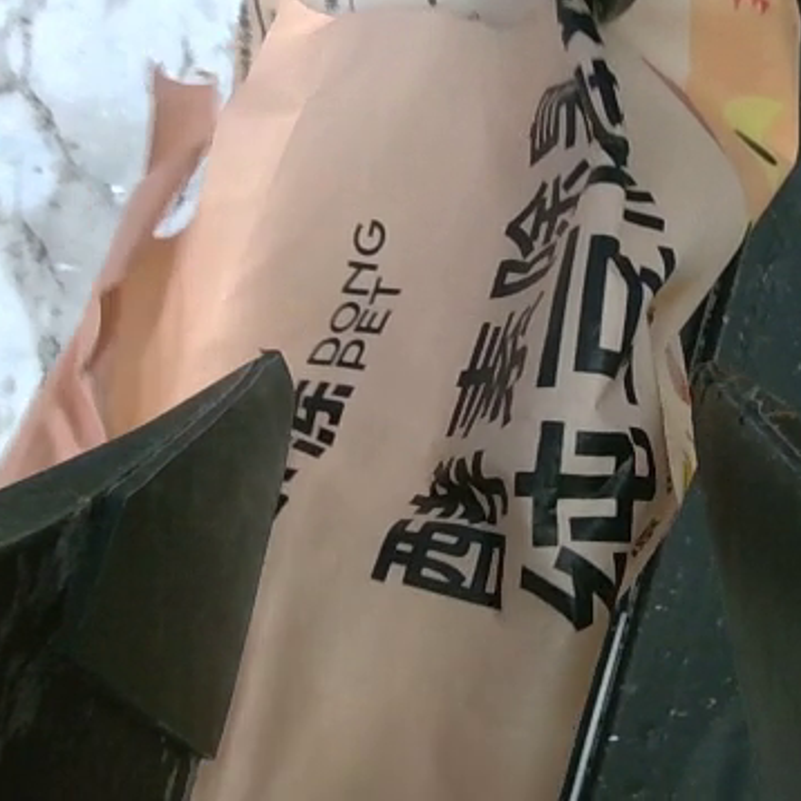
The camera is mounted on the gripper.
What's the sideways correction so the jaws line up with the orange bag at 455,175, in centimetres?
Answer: left by 0.8 centimetres
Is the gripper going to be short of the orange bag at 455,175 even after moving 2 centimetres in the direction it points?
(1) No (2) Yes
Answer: 2
